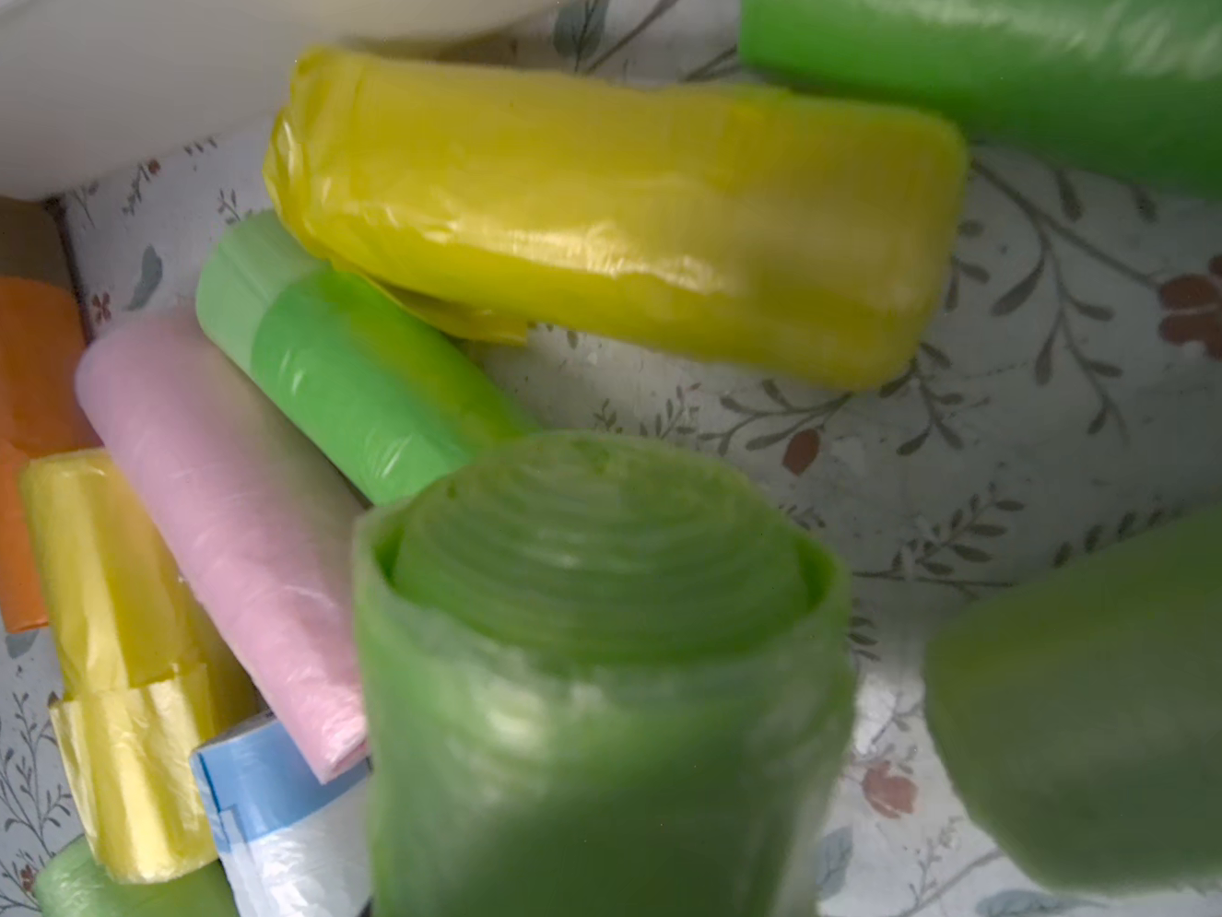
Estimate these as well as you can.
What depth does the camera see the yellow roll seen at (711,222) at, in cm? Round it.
11cm
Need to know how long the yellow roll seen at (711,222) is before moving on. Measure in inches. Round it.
6in
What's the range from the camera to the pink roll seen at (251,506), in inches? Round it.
7in
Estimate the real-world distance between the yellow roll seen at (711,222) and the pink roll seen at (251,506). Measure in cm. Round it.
13cm
